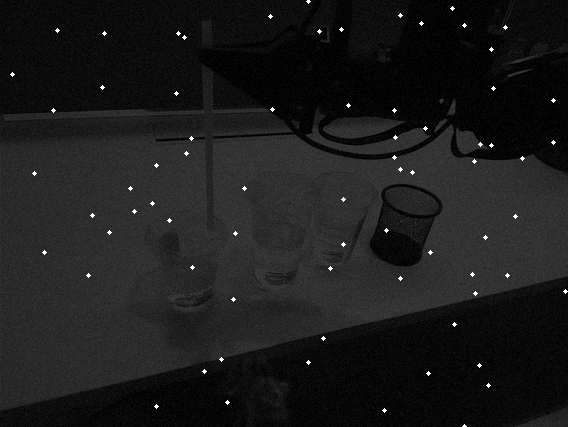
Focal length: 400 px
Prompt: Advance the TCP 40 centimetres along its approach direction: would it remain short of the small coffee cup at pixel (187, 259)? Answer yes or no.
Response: No

